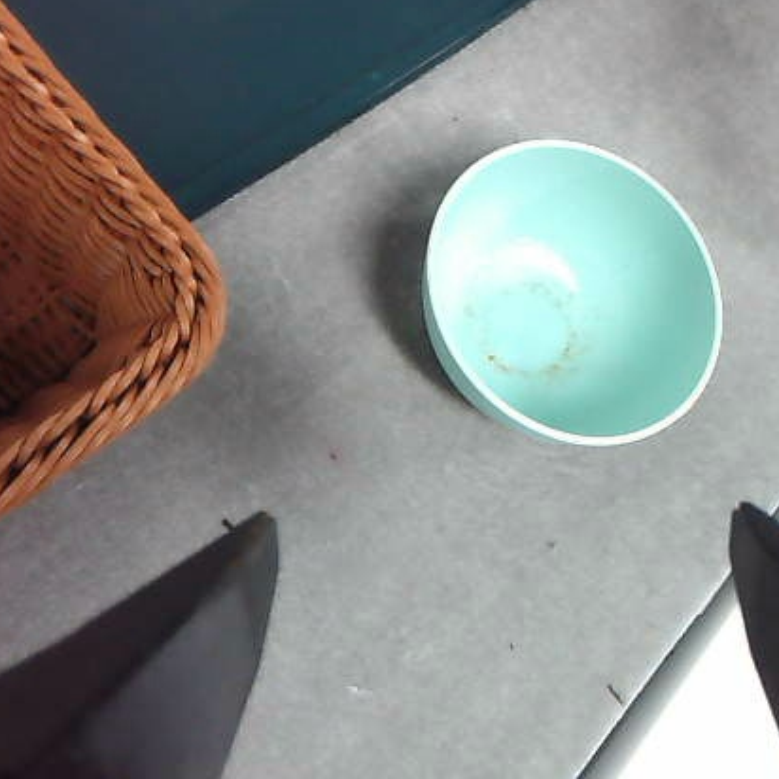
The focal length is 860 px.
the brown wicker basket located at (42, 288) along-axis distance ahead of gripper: 18 centimetres
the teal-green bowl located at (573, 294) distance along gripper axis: 26 centimetres
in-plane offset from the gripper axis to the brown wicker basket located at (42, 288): 16 centimetres to the left; 2 centimetres down
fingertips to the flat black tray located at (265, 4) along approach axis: 28 centimetres
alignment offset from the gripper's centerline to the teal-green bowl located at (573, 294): 3 centimetres to the right; 5 centimetres down
